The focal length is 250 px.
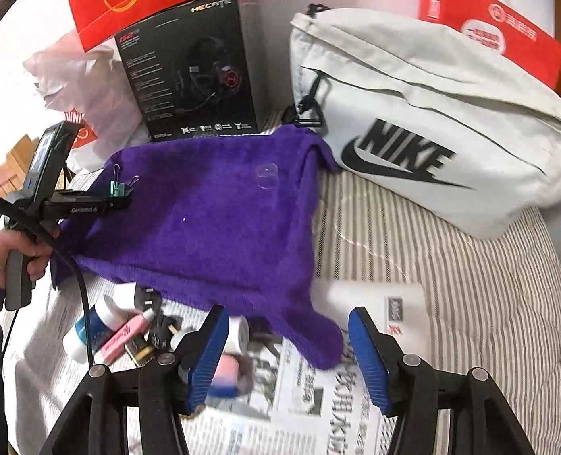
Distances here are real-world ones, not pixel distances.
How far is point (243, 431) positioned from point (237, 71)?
15.79 inches

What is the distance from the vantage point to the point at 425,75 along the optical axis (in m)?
0.18

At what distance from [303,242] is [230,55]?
0.27 metres

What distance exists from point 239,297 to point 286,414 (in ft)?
0.32

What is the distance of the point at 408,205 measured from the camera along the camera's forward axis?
0.26 metres

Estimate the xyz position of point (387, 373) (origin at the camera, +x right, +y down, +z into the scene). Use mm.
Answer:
(34, 46, 64)

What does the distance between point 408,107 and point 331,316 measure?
0.656 ft

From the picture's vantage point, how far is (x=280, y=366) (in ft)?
0.55

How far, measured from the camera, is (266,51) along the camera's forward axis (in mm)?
341

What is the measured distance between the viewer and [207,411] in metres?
0.15

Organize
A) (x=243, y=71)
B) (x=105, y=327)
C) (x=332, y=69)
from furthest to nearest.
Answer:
(x=243, y=71)
(x=332, y=69)
(x=105, y=327)

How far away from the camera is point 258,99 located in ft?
1.15

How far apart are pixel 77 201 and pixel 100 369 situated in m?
0.23

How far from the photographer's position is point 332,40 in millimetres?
193

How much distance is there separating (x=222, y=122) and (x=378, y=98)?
0.817ft

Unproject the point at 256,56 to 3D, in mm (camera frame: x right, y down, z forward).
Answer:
(-38, -261, 309)

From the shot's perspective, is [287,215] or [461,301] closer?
[461,301]

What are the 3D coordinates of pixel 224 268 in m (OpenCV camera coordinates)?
(-0.052, 0.037, 0.223)

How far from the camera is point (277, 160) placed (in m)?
0.29

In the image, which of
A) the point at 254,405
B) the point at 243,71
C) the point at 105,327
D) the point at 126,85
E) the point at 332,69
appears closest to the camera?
the point at 254,405

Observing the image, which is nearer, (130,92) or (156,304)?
(156,304)

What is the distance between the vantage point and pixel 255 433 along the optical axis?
0.14 meters

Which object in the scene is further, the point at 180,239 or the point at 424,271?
the point at 180,239
